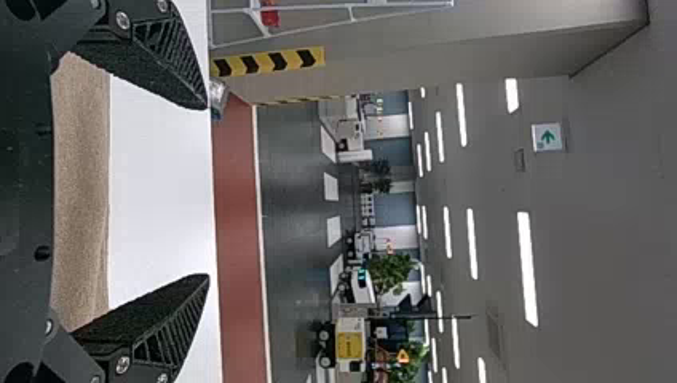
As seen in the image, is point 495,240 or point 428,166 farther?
point 428,166

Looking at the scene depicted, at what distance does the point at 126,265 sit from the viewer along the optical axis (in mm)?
412

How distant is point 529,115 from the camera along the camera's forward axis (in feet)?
11.99

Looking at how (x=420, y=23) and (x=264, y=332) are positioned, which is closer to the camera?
(x=420, y=23)

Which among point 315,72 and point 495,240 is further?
point 495,240

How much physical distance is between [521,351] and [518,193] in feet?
6.55

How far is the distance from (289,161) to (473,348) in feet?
16.91

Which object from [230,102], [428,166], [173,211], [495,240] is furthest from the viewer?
[428,166]

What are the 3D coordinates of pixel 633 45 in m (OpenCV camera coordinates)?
(1.787, -0.894, 2.123)

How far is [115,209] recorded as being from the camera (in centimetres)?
40.0

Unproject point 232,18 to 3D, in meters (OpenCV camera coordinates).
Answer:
(-0.726, -1.120, 2.244)

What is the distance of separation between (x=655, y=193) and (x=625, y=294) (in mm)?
772

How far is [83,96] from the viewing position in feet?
1.15

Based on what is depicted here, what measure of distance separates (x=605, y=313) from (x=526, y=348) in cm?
184.9

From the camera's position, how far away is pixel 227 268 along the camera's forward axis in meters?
2.62

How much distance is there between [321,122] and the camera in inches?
285.96

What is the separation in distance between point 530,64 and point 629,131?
2.582 feet

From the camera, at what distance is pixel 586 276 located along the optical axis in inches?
109.88

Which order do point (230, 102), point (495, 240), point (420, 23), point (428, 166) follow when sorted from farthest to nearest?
point (428, 166), point (495, 240), point (230, 102), point (420, 23)

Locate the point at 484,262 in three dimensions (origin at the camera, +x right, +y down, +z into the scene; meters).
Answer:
(2.326, 1.198, 5.705)

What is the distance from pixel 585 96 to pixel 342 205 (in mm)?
7055

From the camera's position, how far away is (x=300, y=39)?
2231mm

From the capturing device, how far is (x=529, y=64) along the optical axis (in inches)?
99.55
